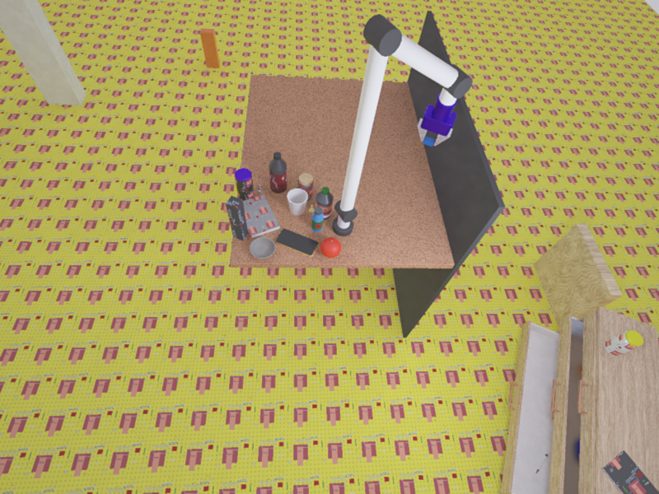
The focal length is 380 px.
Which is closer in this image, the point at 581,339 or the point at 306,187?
the point at 306,187

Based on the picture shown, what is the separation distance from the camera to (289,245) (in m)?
1.420

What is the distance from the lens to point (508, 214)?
2.679 meters

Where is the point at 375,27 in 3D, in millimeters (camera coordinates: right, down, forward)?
(102, -489, 839)

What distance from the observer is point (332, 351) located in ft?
6.694

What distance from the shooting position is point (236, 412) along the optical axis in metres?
1.836

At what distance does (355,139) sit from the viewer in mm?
1097

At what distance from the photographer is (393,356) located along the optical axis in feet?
6.739

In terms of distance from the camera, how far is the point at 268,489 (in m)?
1.679

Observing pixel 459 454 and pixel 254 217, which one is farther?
pixel 459 454

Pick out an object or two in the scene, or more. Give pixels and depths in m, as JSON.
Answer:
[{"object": "phone", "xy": [296, 242], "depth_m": 1.431}, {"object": "can", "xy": [244, 184], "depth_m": 1.446}, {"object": "bottle", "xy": [278, 174], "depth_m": 1.469}, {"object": "jar", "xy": [306, 184], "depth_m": 1.463}]

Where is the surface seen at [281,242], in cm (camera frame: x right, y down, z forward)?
(-18.2, -1.7, 142.5)

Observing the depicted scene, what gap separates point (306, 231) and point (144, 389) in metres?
1.184

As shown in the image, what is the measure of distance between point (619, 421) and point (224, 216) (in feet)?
7.393

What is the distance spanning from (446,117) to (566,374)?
132.0 centimetres

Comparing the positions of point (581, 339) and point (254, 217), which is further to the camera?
point (581, 339)

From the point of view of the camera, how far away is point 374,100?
982 mm

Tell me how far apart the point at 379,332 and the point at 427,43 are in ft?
4.874
